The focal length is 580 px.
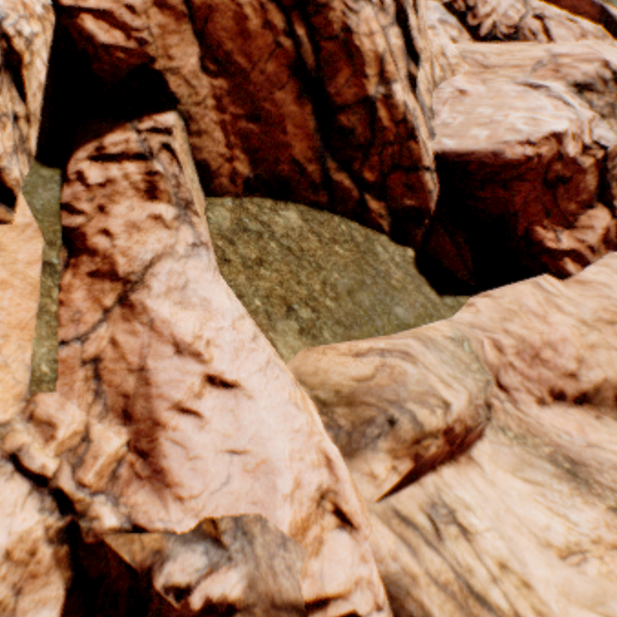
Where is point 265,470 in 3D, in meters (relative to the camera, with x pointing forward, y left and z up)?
(11.95, 0.93, -3.04)

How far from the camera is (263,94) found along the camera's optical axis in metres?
17.5

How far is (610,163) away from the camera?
2385cm

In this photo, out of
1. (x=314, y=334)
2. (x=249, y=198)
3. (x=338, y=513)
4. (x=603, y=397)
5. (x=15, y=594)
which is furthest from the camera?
(x=603, y=397)

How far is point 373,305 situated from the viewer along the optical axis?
18.4 meters

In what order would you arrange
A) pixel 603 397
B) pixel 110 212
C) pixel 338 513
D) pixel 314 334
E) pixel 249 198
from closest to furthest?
pixel 338 513 → pixel 110 212 → pixel 314 334 → pixel 249 198 → pixel 603 397

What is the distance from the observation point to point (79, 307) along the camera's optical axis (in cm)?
1333

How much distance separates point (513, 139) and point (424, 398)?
1125 cm

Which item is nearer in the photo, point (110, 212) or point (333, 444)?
point (333, 444)

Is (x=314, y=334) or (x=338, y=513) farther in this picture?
(x=314, y=334)

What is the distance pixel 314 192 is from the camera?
1917 cm

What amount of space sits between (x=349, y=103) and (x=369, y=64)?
157cm

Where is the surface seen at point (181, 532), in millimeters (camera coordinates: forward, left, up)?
(10817, 2320, -3864)

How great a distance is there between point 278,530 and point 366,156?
12603 millimetres

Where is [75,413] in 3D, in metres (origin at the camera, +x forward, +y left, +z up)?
(12.14, 4.92, -2.17)

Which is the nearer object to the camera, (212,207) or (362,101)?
(212,207)

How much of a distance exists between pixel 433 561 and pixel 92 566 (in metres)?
6.55

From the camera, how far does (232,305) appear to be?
48.0ft

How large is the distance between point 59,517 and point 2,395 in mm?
2773

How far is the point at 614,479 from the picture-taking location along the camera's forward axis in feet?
58.1

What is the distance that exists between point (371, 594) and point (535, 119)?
56.6ft

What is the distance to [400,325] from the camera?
61.1 ft

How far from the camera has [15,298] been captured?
12619 millimetres
